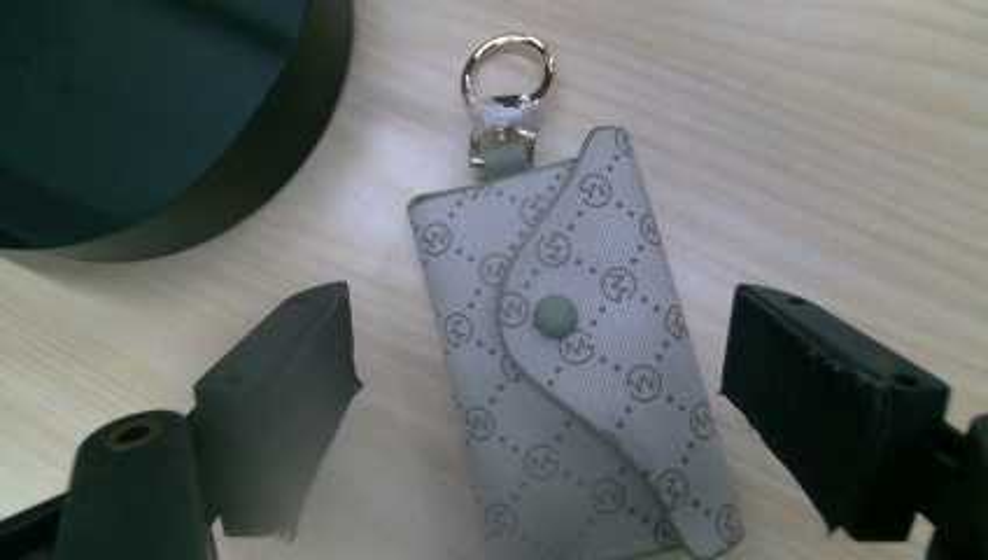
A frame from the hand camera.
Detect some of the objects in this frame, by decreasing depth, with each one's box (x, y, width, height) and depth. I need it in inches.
- black round container: [0, 0, 352, 261], 6.3 in
- gray patterned key wallet: [408, 128, 335, 432], 4.7 in

